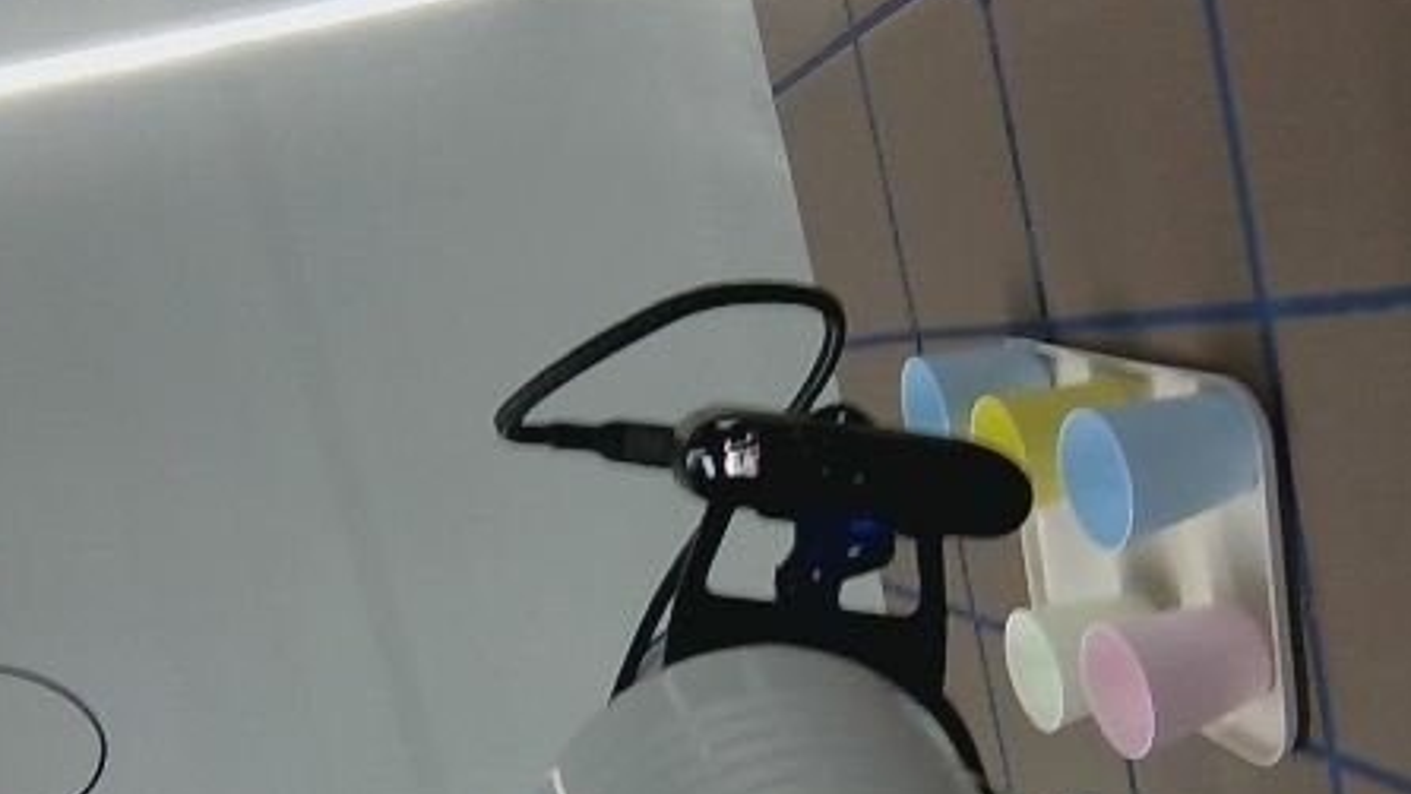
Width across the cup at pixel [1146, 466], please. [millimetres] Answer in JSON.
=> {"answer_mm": 63}
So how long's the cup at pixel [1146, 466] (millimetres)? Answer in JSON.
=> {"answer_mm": 102}
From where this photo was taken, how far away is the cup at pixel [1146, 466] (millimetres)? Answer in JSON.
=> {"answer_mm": 739}
